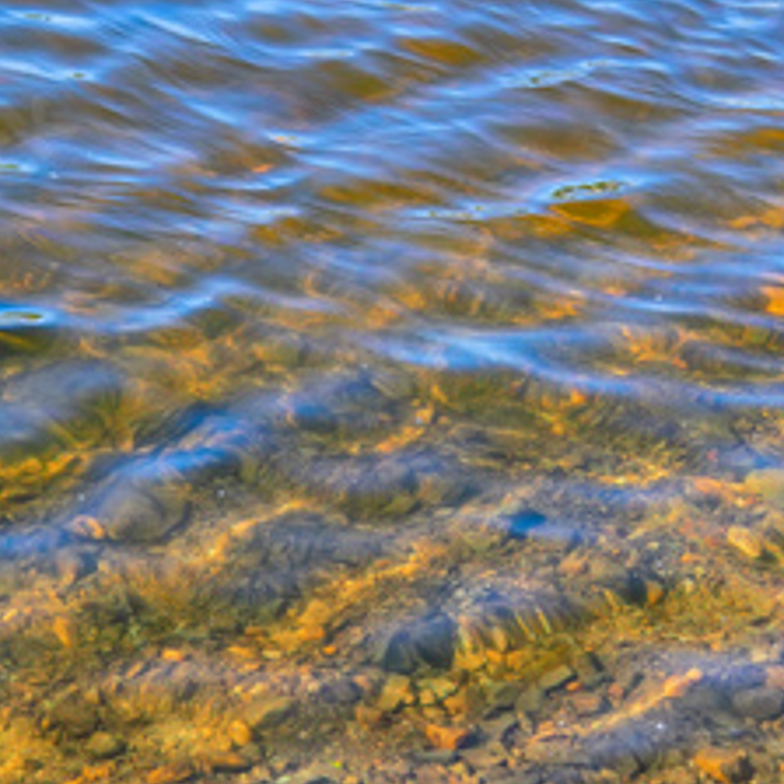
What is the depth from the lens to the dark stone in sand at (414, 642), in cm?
377.9
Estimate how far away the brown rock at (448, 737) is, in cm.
347.7
